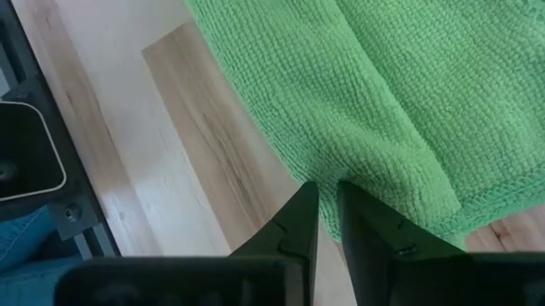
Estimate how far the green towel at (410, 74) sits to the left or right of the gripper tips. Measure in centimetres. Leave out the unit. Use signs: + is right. 3
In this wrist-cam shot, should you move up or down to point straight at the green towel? up
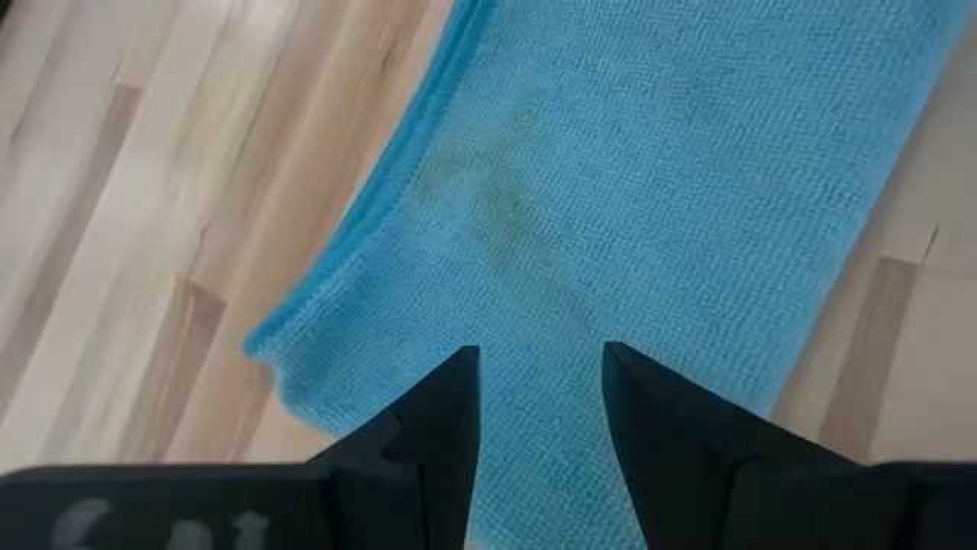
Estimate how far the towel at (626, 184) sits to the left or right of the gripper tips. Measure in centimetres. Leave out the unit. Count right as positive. 3
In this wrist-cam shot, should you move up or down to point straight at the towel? up
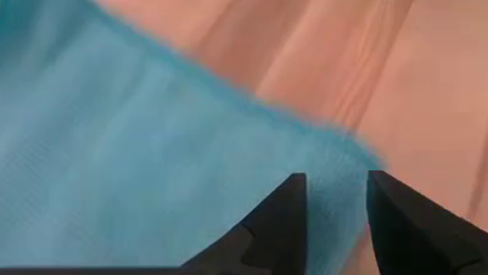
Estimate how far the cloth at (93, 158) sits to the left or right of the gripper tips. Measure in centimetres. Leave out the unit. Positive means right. -9
